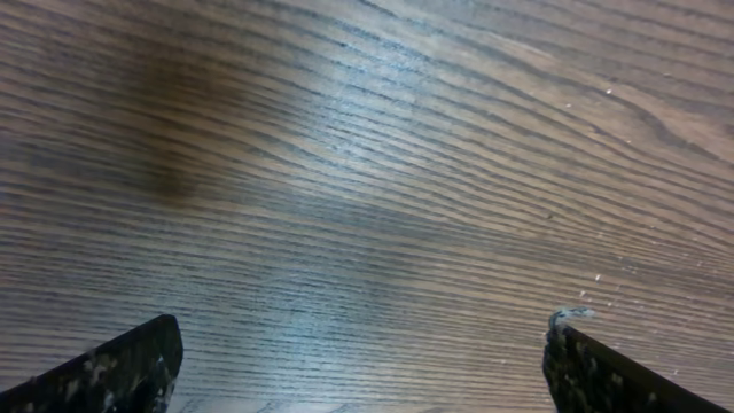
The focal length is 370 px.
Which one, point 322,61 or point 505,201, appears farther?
point 505,201

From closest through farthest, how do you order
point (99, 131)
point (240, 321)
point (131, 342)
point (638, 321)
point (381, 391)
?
point (131, 342) < point (99, 131) < point (240, 321) < point (381, 391) < point (638, 321)

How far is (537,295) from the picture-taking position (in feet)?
0.575

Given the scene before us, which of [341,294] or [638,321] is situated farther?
[638,321]

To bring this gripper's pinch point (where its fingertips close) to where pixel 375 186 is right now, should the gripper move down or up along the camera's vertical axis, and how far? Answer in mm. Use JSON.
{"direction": "up", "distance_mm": 42}

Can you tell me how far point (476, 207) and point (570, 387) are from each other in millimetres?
81

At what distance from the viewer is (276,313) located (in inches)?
5.75

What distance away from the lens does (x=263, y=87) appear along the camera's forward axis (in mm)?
123

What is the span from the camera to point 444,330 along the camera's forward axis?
0.168 metres

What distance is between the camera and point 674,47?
15.6cm

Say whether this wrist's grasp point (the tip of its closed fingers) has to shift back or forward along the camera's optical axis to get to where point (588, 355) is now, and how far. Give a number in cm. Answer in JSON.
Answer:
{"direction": "back", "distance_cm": 1.7}

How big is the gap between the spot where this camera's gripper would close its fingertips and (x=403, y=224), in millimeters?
62

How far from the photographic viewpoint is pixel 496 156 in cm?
15.0

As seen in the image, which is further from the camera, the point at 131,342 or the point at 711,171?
the point at 711,171

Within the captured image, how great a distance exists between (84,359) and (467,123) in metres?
0.132

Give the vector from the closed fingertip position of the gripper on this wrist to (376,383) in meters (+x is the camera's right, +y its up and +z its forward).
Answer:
(0.005, -0.046, 0.072)

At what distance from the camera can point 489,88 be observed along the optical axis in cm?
14.1

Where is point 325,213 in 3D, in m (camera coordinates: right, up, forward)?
(-0.016, -0.002, 0.140)

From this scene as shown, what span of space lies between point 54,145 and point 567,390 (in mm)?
158

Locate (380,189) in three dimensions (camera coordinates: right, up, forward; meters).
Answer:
(0.005, 0.007, 0.142)

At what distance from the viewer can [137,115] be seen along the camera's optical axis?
0.381ft

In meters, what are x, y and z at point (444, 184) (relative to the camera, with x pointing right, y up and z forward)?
(0.030, 0.009, 0.148)

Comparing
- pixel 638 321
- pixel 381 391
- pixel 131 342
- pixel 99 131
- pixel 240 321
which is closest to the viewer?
pixel 131 342

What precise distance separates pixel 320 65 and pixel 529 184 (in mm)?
98

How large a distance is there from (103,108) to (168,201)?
0.034 meters

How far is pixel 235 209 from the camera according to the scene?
132 mm

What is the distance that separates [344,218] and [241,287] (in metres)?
0.047
